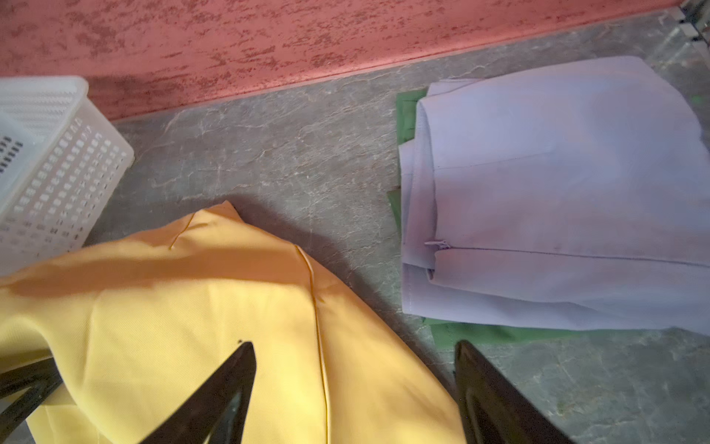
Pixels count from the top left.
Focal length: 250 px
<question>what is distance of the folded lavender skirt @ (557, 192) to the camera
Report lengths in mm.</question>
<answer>Estimated at 188 millimeters.</answer>
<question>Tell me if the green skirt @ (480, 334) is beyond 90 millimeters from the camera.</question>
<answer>yes</answer>
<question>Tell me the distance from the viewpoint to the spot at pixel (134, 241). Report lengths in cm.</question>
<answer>The spot at pixel (134, 241) sits about 24.1 centimeters away.</answer>
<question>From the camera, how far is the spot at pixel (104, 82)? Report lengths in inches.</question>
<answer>That's 16.4 inches.</answer>
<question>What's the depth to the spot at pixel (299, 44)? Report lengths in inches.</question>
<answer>Its depth is about 14.0 inches.</answer>
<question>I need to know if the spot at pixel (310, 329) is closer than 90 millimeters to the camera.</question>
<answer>no</answer>
